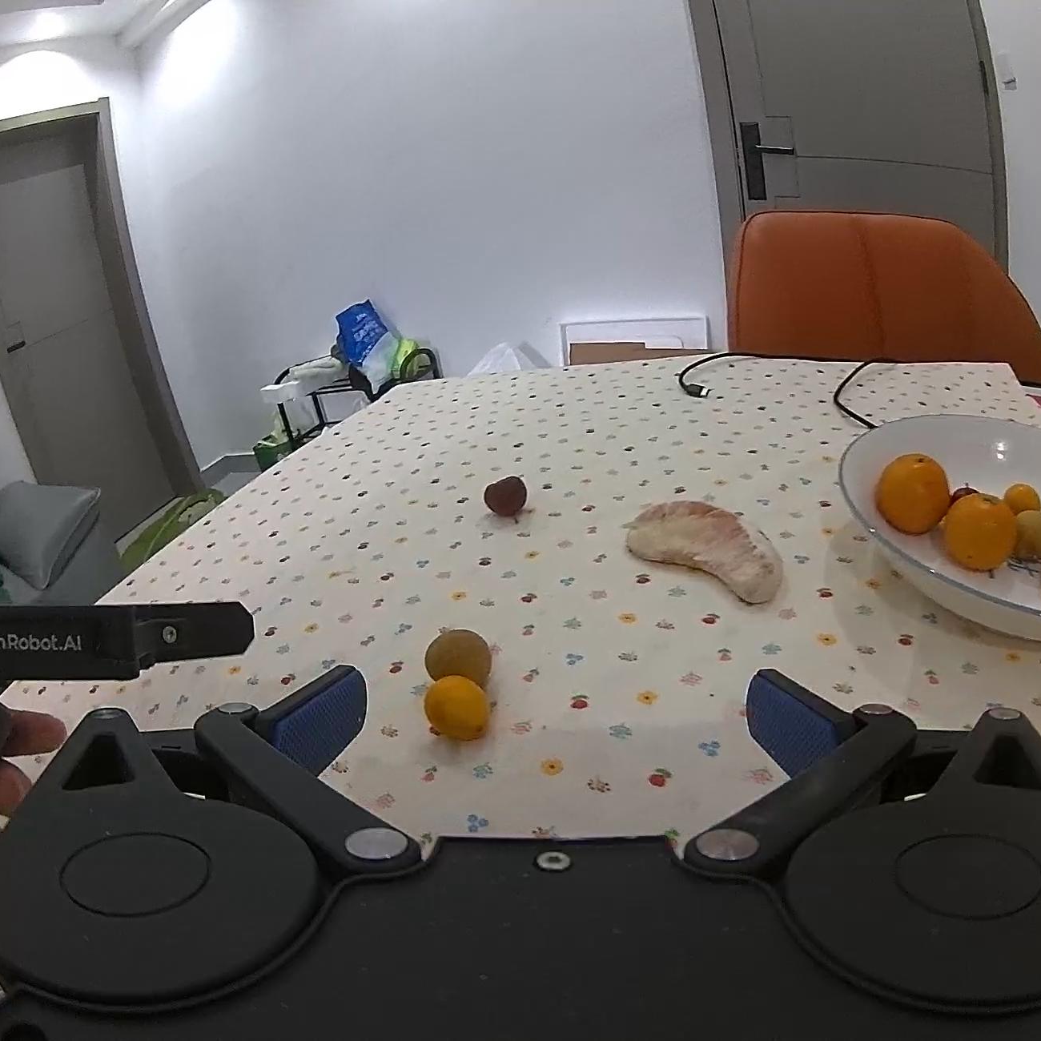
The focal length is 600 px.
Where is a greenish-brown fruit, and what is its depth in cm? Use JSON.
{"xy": [458, 657], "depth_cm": 22.9}
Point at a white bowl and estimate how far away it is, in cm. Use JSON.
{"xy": [929, 576], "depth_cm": 19.7}
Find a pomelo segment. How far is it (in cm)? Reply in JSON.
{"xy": [709, 548], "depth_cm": 27.9}
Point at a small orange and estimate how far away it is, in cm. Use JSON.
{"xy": [456, 706], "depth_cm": 20.8}
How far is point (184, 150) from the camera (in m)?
1.794
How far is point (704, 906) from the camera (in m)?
0.047
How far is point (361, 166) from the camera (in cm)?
169.0
